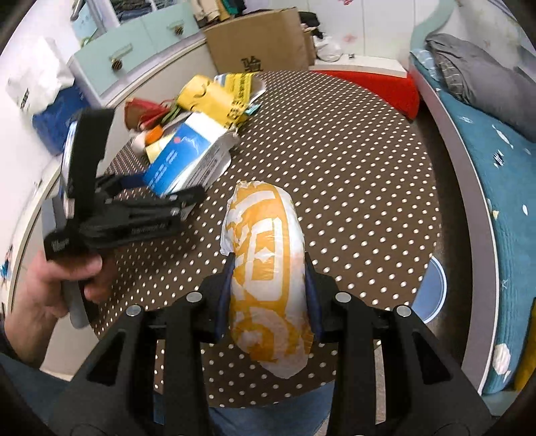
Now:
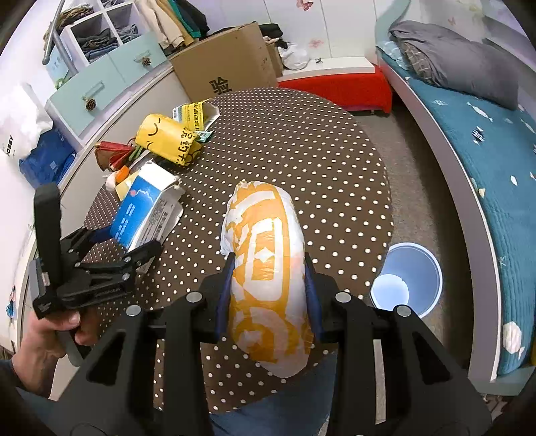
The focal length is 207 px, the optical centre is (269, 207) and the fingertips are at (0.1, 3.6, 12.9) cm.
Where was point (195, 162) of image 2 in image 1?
[239, 134]
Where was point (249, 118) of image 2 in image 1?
[293, 99]
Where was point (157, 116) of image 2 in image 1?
[206, 79]
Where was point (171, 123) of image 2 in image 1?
[220, 88]
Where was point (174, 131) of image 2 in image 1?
[223, 96]
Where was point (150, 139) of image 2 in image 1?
[195, 100]
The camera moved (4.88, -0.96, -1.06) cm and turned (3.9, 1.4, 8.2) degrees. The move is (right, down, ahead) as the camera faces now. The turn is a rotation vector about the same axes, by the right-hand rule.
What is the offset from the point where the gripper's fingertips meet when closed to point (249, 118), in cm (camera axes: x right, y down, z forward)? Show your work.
In image 1: (293, 99)
Lens distortion: too large to triangulate
Depth by eye ≈ 31.2 cm
Right of the camera ≈ -3.4 cm
Down from the camera ≈ -14.3 cm
From the fingertips = (right, down, depth) − fingertips = (-3.4, -14.3, 31.2) − (0.1, 3.6, 12.9) = (-3.5, -17.9, 18.3) cm
Would the fingertips close on that exact spot? no
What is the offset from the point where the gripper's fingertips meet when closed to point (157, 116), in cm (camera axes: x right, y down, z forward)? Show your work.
In image 1: (206, 79)
Lens distortion: too large to triangulate
Depth by eye ≈ 23.6 cm
Right of the camera ≈ -15.7 cm
Down from the camera ≈ -12.5 cm
From the fingertips = (right, down, depth) − fingertips = (-15.7, -12.5, 23.6) − (0.1, 3.6, 12.9) = (-15.8, -16.1, 10.7) cm
Would the fingertips close on that exact spot? no
